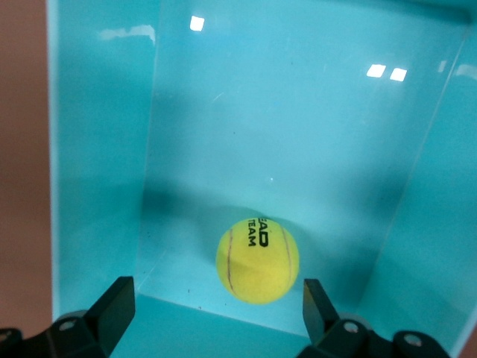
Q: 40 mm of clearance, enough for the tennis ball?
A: no
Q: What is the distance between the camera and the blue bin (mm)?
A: 181 mm, roughly.
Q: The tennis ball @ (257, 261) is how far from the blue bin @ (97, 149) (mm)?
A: Close to 128 mm.
